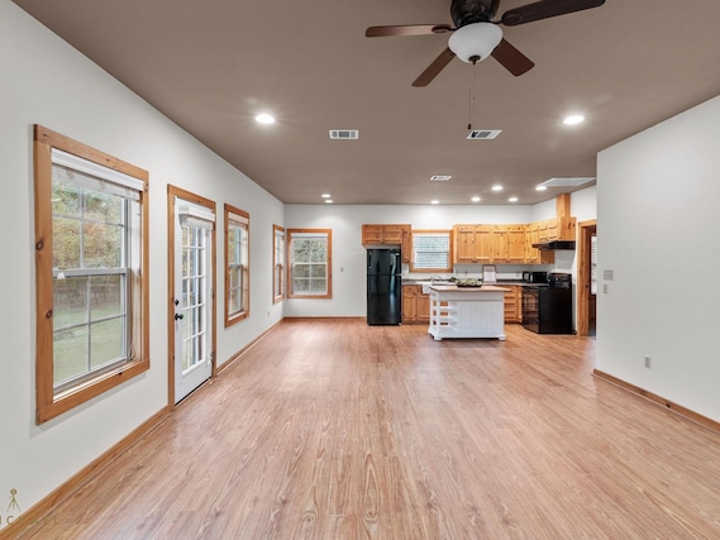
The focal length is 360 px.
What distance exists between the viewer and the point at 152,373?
9.76ft

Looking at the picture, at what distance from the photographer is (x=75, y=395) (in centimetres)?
213

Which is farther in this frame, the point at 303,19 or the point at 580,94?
the point at 580,94

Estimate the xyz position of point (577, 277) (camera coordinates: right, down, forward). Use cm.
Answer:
(408, 14, 659)

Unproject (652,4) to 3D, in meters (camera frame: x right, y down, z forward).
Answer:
(1.49, -1.35, 1.79)

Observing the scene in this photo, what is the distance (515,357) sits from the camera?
5.07 metres

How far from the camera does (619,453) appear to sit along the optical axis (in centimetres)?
249

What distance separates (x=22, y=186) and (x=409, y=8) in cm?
219

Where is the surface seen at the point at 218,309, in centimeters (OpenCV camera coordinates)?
(-170, 47, 435)

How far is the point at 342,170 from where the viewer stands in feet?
16.8

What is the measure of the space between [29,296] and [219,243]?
2.59m

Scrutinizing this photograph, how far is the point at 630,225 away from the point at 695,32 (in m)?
2.16

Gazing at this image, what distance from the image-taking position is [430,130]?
3577mm

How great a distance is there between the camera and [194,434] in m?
2.82

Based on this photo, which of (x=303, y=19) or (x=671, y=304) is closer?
(x=303, y=19)

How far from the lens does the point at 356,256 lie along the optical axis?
8.30 metres

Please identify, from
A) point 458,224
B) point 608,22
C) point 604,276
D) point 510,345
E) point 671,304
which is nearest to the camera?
point 608,22

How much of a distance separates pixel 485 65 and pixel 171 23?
1.90m

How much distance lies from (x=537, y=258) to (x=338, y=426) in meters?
6.43

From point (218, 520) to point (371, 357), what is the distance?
331 cm

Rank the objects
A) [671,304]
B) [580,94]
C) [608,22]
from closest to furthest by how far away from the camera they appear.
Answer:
[608,22] < [580,94] < [671,304]

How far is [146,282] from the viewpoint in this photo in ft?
9.40

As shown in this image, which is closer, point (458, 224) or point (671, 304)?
point (671, 304)
